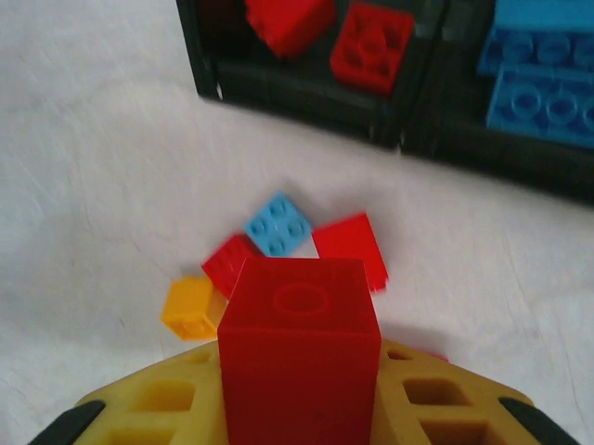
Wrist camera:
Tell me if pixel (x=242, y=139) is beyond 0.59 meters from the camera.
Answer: no
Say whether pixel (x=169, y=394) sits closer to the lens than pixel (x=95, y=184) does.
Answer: yes
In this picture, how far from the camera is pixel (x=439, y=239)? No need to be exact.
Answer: 0.21 meters from the camera.
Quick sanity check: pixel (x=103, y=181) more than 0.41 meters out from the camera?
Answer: no
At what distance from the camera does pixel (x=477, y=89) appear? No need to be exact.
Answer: 0.20 meters or so.
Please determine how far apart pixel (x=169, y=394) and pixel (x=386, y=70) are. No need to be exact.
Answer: Roughly 0.17 meters.
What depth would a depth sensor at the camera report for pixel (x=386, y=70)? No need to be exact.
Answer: Its depth is about 0.18 meters.
